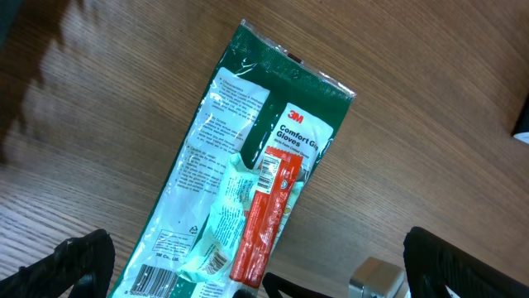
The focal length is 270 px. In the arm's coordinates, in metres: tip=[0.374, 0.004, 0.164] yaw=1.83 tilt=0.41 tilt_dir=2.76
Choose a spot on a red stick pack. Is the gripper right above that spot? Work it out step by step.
Red stick pack: at (282, 161)
Where the gripper would land: (221, 164)
Gap right in the image ≈ 0.047 m
Gap up in the image ≈ 0.006 m
Image right, in the arm's axes = (cos(yaw), sin(yaw)) = (cos(1.83), sin(1.83)) = (-0.256, 0.967)
Image up, in the arm's axes = (-sin(yaw), cos(yaw)) = (-0.967, -0.256)
Move = gap right · image right + gap up · image up = 0.047 · (-0.256, 0.967) + 0.006 · (-0.967, -0.256) = (-0.018, 0.044) m
Target = tip + move = (0.374, 0.004) + (-0.018, 0.044) = (0.356, 0.048) m
Length of the move = √((-0.018)² + 0.044²) = 0.048 m
Lined up (within 0.02 m)? 0.048 ≥ 0.02, so no
